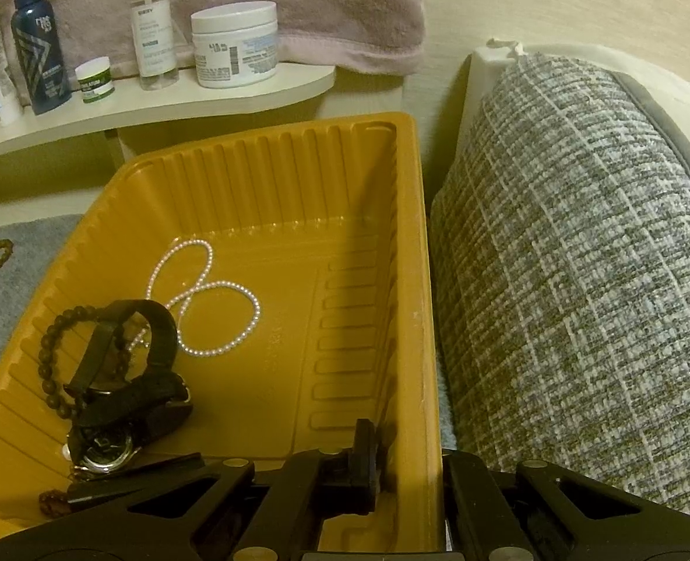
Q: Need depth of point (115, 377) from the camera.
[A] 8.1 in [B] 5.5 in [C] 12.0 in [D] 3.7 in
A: [A] 8.1 in
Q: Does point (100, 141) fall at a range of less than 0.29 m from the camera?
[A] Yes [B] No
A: [B] No
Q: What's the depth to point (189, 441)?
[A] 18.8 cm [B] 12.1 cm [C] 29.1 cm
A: [A] 18.8 cm
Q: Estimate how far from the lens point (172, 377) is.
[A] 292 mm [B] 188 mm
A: [B] 188 mm
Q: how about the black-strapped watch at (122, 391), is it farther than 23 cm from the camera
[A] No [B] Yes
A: [A] No
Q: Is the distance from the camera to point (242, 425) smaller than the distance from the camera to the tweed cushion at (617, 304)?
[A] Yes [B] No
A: [B] No
